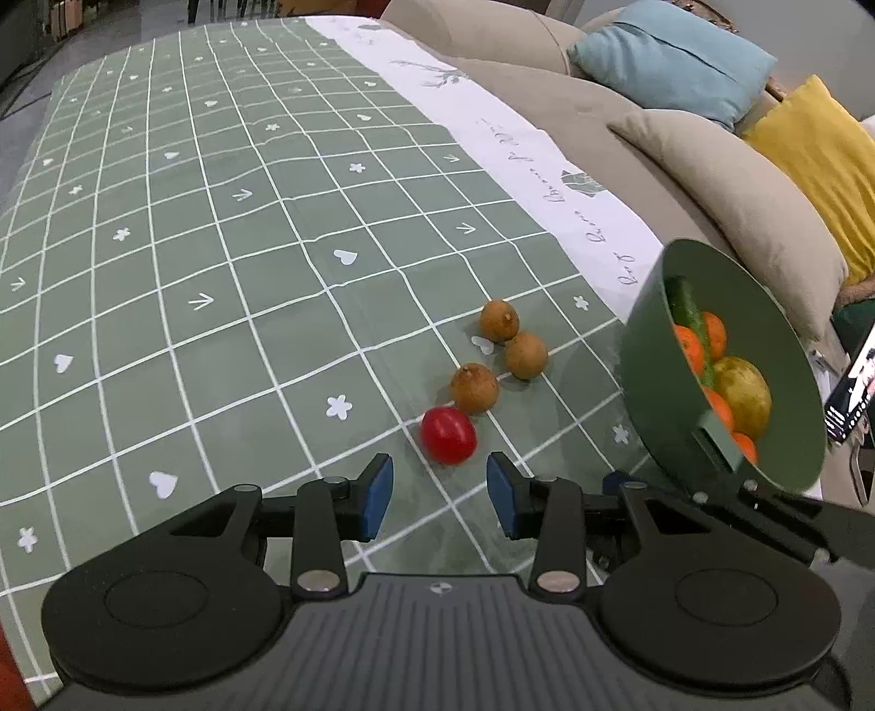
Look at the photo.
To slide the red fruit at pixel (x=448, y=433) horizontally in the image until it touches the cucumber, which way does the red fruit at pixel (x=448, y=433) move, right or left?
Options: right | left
right

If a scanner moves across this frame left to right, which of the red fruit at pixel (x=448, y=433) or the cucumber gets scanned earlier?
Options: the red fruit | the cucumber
the red fruit

